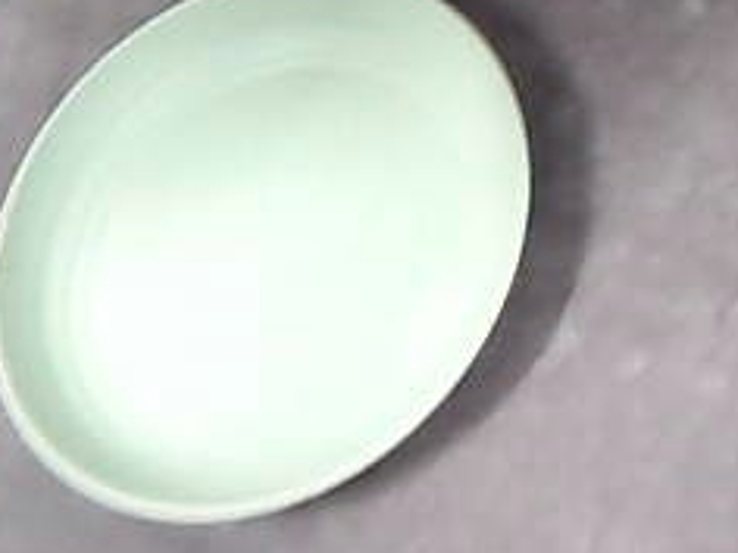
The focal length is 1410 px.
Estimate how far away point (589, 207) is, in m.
0.458
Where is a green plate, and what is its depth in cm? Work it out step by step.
Pixel: (254, 254)
Opposite edges: (41, 460), (472, 29)
Size in pixels = √((472 − 41)² + (460 − 29)²) = 610 px
Physical size ≈ 20.2 cm
Distance = focal length × physical size / size in pixels = 1410 × 20.2 / 610 = 46.7 cm
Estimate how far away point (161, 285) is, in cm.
50.0
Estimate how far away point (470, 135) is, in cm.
46.7
